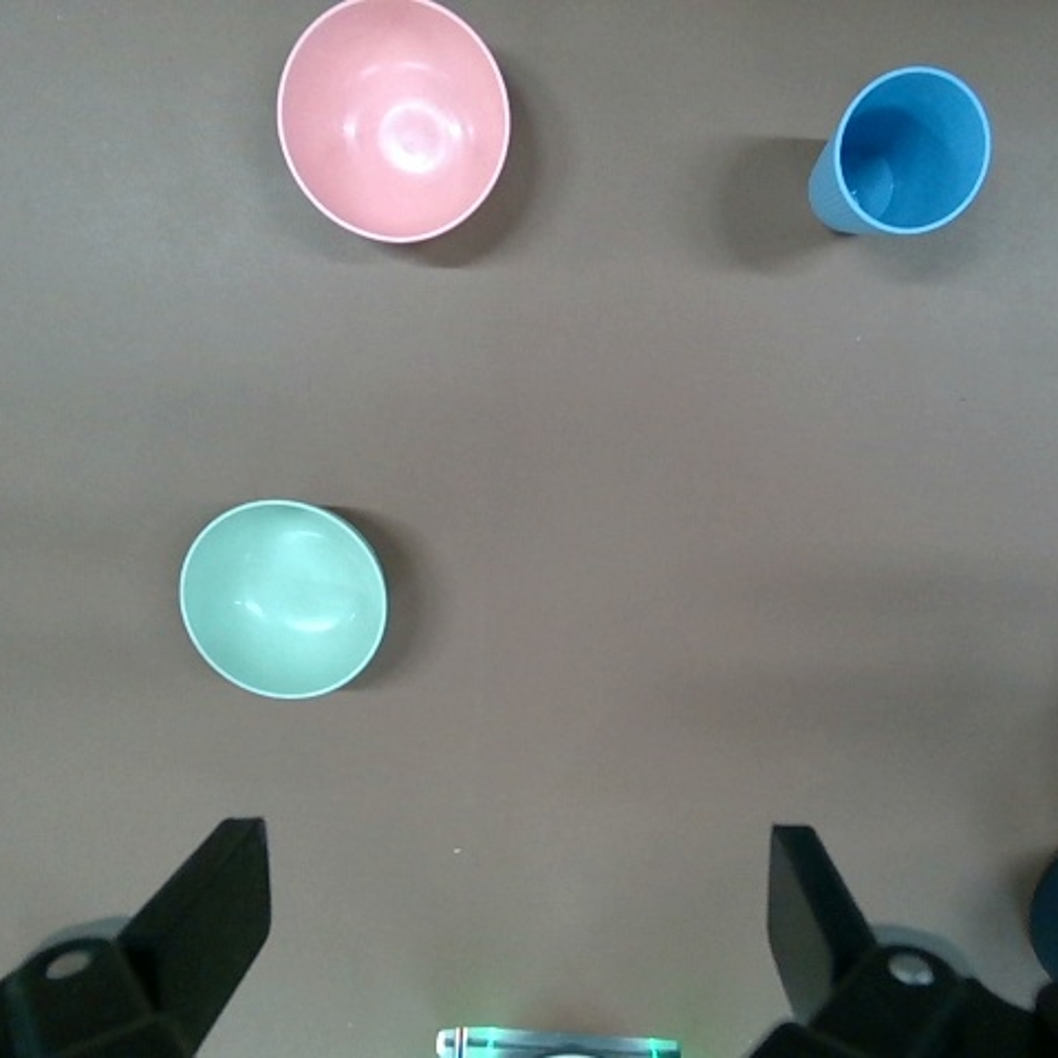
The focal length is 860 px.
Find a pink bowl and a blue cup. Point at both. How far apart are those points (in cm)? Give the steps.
Pink bowl: pixel (393, 100), depth: about 52.5 cm
Blue cup: pixel (902, 166), depth: about 53.0 cm
Gap across the image: about 32.0 cm
Depth gap = 53.0 - 52.5 = 0.5 cm
Straight-line distance = sqrt(gap across the image^2 + depth gap^2) = sqrt(32.0^2 + 0.5^2) = 32.0 cm
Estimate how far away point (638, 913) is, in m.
0.663
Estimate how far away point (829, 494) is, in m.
0.593
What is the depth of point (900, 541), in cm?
60.0
